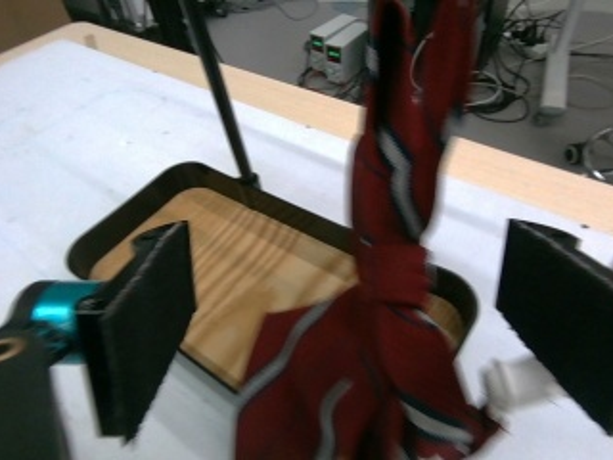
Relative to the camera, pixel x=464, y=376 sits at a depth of 18.9 cm.
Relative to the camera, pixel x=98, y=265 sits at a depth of 23.5 cm.
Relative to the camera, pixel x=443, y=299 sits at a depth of 19.9 cm.
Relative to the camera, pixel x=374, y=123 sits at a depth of 10.4 cm.
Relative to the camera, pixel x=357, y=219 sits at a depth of 11.1 cm.
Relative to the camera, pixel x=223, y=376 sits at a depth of 18.0 cm.
